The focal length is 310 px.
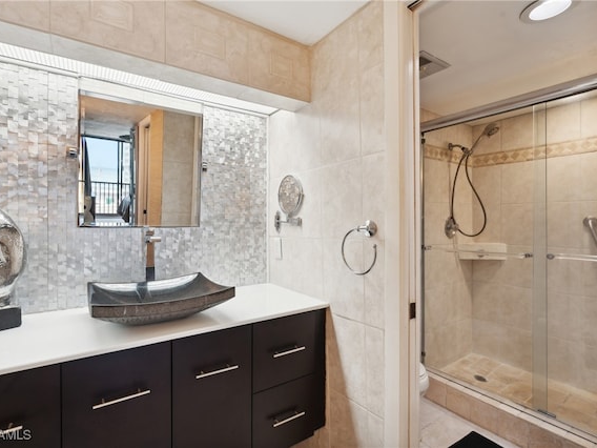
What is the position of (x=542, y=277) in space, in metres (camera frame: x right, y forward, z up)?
(1.84, 2.37, -0.40)

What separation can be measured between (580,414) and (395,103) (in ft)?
7.60

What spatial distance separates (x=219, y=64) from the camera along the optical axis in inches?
55.9

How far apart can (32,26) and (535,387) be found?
3.35 meters

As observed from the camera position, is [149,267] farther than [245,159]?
No

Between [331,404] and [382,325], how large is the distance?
568 mm

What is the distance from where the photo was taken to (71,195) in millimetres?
1507

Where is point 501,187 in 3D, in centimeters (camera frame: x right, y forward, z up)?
(174, 268, 31)

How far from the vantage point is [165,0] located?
1282 mm

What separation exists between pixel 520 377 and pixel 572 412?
49 centimetres

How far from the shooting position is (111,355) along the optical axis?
105 centimetres

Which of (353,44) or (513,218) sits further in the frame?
(513,218)

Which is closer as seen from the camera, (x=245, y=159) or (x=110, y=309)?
(x=110, y=309)

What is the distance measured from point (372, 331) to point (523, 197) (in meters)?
2.06

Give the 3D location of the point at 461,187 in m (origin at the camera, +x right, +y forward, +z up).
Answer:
(1.43, 2.75, 0.32)

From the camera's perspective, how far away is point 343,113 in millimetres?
1511

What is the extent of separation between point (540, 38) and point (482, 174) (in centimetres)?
126

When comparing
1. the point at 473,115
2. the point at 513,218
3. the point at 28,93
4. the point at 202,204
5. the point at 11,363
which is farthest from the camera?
the point at 513,218

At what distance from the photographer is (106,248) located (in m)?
1.60

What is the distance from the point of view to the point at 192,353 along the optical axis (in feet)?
3.97

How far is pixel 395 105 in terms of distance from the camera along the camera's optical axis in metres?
1.26

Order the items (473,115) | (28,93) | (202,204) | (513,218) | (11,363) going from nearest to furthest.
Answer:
(11,363), (28,93), (202,204), (473,115), (513,218)

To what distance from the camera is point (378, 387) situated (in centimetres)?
134
